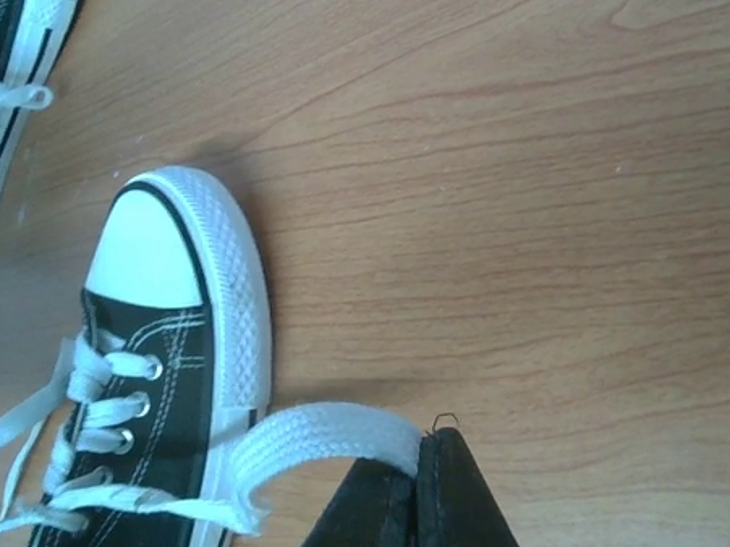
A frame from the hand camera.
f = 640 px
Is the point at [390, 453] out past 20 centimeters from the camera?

nope

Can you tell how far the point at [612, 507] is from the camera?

16.8 centimeters

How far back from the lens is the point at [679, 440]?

15.9 centimeters

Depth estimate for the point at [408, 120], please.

22.4 centimeters

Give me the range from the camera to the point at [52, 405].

26.4 centimeters

